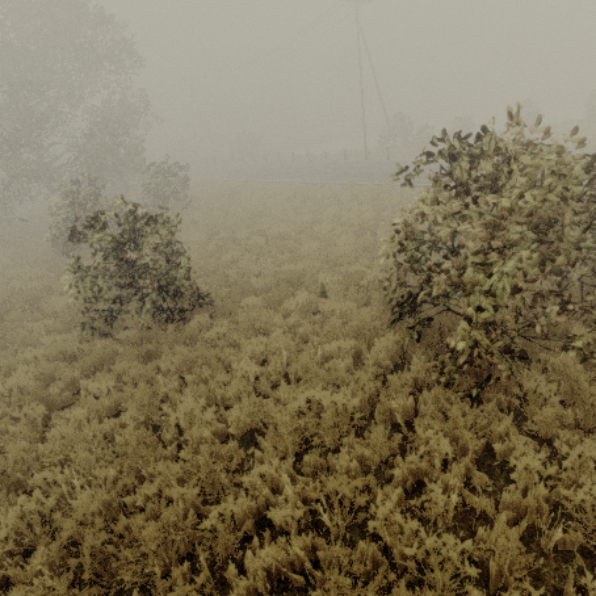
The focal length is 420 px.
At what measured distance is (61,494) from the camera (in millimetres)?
5705

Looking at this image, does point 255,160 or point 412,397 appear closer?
point 412,397

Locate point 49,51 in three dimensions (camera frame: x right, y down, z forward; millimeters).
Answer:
(-15064, -15023, 27440)

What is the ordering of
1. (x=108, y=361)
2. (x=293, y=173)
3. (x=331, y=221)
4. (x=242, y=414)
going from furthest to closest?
(x=293, y=173)
(x=331, y=221)
(x=108, y=361)
(x=242, y=414)

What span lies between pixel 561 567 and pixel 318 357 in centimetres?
445

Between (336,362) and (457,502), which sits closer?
(457,502)

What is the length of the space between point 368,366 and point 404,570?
3.07m

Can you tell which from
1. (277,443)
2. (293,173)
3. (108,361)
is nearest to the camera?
(277,443)

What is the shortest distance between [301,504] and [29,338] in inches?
331

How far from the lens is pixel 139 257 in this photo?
8.84 metres

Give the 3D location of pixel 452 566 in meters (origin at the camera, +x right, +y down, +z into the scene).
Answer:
(1.36, 2.35, 3.52)

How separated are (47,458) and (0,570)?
143 cm

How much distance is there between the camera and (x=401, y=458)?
16.3ft

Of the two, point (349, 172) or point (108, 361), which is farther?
point (349, 172)

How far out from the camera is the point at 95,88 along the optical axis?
2836 centimetres

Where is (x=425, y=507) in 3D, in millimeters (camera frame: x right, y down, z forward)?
(1445, 2348, 4545)

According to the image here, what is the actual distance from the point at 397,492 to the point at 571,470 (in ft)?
6.09

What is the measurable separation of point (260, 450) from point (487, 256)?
4142mm

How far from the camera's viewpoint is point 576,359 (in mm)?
5742

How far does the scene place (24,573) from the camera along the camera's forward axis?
4.51 metres

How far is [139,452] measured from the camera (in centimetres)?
565

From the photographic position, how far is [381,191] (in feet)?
60.1

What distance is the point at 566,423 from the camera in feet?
16.0
